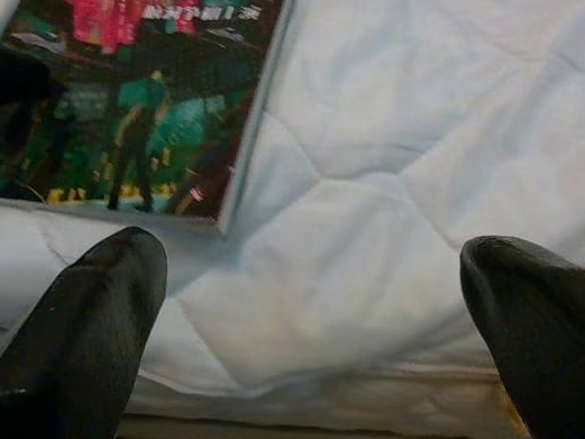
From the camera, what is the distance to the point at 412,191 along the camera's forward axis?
0.674 feet

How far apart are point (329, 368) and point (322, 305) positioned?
37 millimetres

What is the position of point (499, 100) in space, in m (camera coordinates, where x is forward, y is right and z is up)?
(0.216, 0.099, 0.057)

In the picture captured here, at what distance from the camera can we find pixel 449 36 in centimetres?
22.8

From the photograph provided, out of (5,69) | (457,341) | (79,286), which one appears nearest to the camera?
(79,286)

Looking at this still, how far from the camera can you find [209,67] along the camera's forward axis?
208 millimetres

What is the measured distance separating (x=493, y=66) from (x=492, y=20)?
0.030 metres

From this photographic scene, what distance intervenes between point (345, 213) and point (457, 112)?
73mm

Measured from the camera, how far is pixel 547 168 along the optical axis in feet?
0.680

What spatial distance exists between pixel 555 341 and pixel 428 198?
138 mm

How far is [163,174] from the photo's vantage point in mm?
193

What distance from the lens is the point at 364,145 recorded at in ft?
0.682

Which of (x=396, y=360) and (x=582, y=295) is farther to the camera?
(x=396, y=360)

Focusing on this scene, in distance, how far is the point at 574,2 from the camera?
239mm

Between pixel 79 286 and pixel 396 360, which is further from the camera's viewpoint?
pixel 396 360

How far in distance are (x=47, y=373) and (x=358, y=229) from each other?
16.0cm

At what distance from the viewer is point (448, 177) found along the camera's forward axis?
207mm

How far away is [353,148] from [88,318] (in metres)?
0.161

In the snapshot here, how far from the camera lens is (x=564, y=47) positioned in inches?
8.92

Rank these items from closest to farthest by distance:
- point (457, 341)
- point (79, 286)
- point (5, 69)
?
point (79, 286), point (5, 69), point (457, 341)

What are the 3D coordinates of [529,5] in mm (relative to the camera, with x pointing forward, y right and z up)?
(238, 126, 114)

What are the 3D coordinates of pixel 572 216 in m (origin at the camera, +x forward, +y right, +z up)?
(0.204, 0.125, 0.001)

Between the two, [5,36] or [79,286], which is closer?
[79,286]
